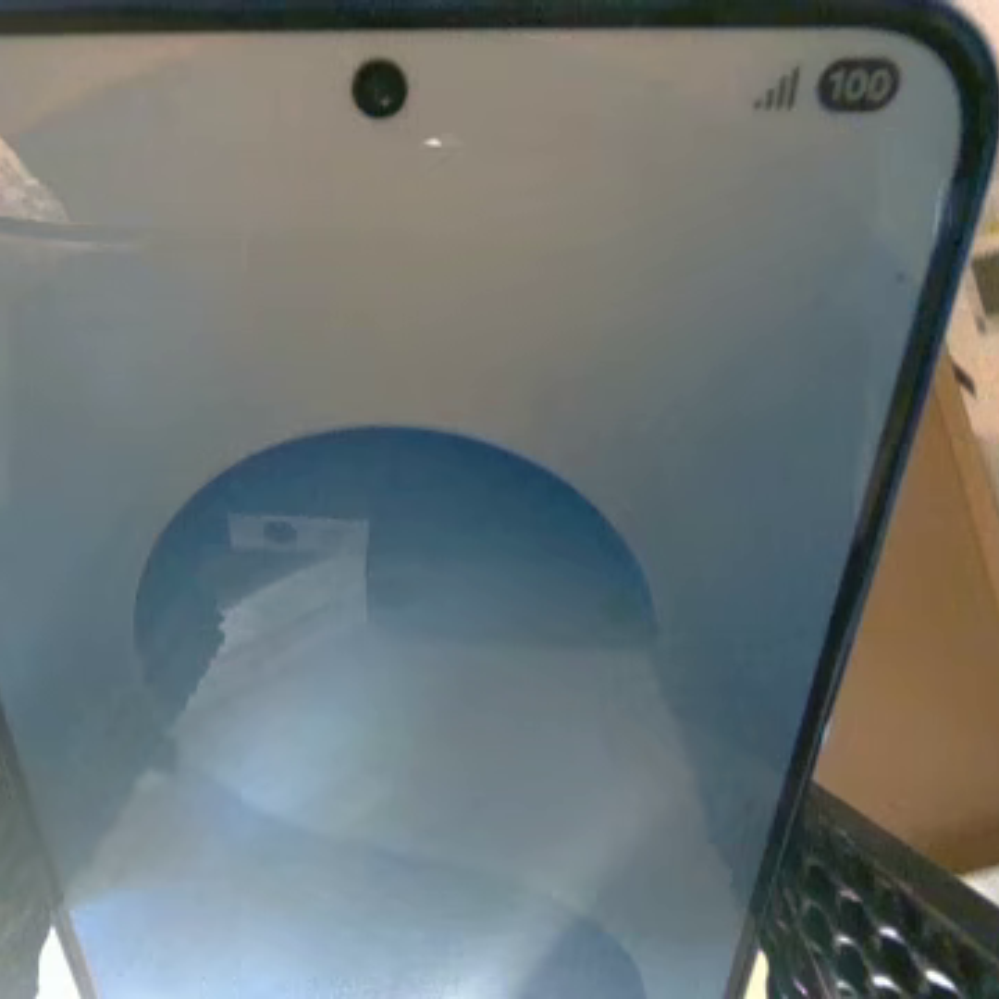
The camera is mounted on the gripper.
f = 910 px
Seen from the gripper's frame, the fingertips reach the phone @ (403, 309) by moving 0.000 m left, 0.056 m up and 0.008 m back.
